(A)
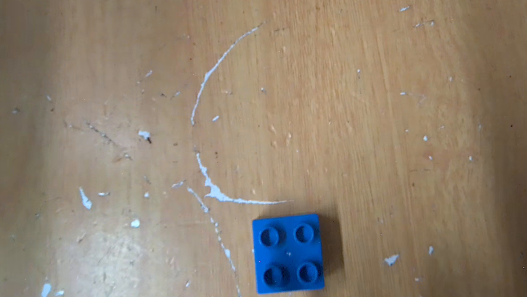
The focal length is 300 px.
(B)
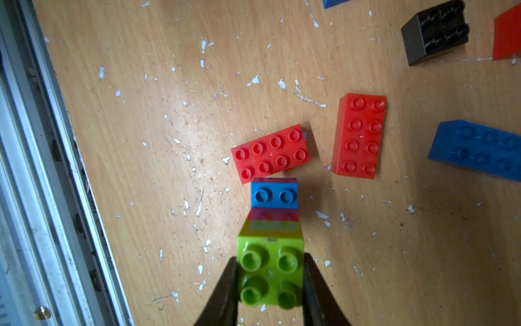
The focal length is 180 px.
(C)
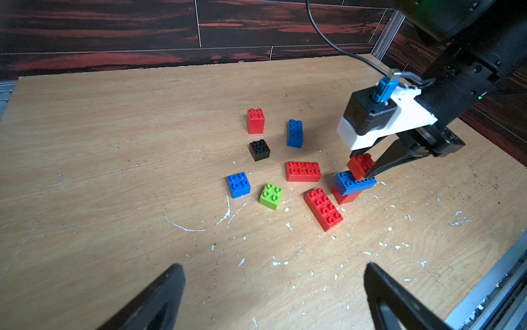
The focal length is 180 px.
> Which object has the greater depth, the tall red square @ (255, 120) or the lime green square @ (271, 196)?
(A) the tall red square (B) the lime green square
(A) the tall red square
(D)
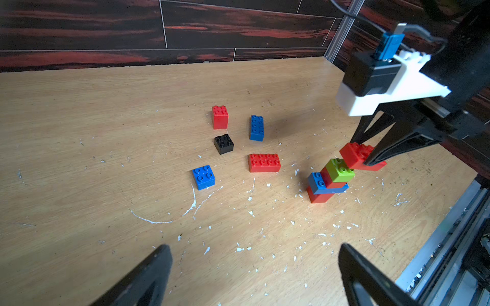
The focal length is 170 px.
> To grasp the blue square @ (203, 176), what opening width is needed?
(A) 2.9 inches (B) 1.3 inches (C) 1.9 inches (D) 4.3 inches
(B) 1.3 inches
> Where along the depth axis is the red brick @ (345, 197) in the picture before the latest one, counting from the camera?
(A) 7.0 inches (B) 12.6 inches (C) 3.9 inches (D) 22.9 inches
(B) 12.6 inches
